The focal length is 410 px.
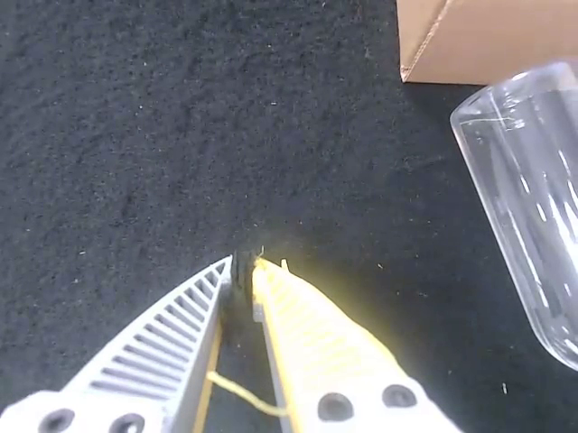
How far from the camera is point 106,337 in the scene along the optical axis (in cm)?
14.2

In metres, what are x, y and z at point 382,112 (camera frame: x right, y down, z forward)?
(0.041, -0.039, 0.160)

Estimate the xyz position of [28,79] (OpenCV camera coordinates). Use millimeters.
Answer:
(-100, -53, 164)

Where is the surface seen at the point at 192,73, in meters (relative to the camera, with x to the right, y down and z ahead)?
(-0.034, -0.055, 0.164)

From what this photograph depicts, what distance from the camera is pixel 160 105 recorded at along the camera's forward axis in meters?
0.161

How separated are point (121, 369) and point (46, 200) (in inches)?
3.75

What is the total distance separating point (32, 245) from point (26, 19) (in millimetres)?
97

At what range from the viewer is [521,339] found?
0.142m

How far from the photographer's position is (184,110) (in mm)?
161

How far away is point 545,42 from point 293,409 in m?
0.136

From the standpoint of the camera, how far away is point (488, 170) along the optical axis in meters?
0.152

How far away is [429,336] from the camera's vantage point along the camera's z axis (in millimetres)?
142

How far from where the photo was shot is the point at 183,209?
152 mm

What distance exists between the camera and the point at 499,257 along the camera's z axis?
0.486 feet

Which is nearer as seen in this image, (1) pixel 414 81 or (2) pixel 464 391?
(2) pixel 464 391

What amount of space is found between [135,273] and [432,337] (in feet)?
0.349

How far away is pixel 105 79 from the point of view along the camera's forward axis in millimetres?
164

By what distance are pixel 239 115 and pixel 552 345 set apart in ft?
0.456
